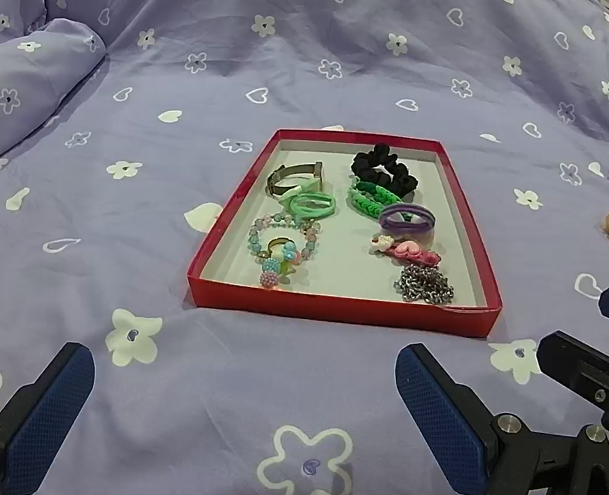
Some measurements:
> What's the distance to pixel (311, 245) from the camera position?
30.2 centimetres
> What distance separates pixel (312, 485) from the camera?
13.7 centimetres
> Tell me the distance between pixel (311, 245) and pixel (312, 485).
19.7 centimetres
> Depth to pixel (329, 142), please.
45.5 centimetres
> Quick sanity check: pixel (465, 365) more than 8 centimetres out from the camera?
yes
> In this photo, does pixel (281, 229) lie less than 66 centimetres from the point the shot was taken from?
yes
